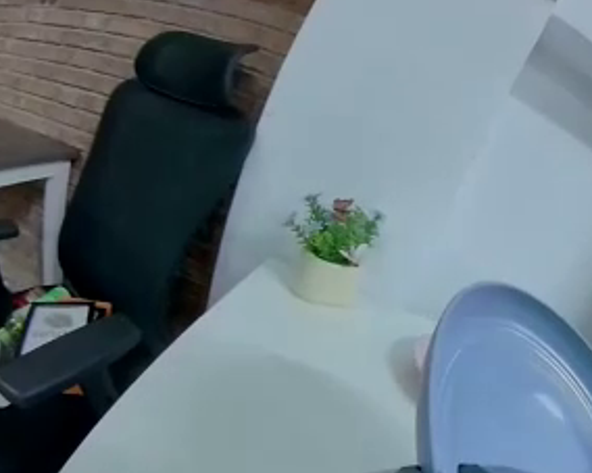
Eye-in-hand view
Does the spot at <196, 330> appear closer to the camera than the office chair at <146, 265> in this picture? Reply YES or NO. YES
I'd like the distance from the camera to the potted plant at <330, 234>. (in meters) 0.528 meters
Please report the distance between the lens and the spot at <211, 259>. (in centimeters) 95.7 centimeters
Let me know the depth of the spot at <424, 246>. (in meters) 0.604 meters
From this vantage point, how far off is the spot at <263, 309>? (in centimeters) 48.9 centimeters
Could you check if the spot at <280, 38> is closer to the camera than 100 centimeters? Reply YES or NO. YES
